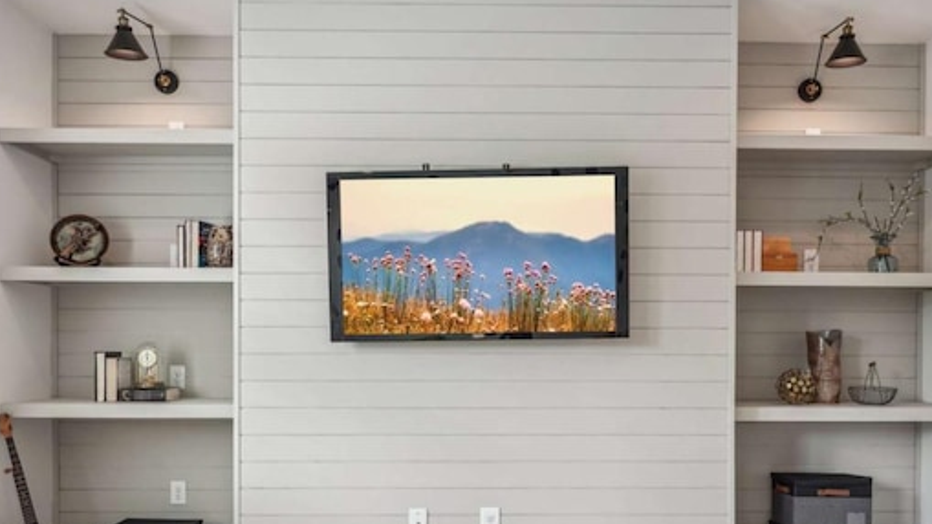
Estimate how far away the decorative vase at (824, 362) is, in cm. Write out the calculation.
Edges: (824, 330), (824, 403)
Physical size ≈ 35.9 cm
Apparent size = 403 − 330 = 73 px
Focal length ≈ 770 px
Depth = focal length × physical size ÷ apparent size = 770 × 35.9 ÷ 73 = 378.7 cm
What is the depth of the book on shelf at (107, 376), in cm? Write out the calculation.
Edges: (107, 350), (107, 401)
Physical size ≈ 24.3 cm
Apparent size = 401 − 350 = 51 px
Depth = focal length × physical size ÷ apparent size = 770 × 24.3 ÷ 51 = 366.9 cm
